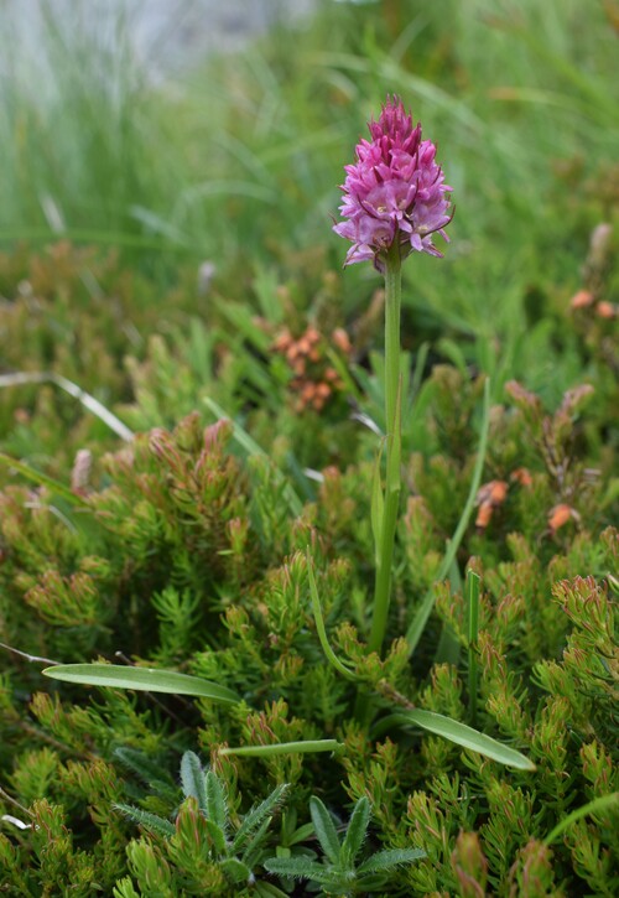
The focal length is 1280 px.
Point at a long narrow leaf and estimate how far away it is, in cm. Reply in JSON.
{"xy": [458, 533], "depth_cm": 31.8}
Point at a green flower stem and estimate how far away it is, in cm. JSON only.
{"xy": [390, 449], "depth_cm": 27.8}
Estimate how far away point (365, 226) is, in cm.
26.0
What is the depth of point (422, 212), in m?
0.263
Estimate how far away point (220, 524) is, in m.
0.328
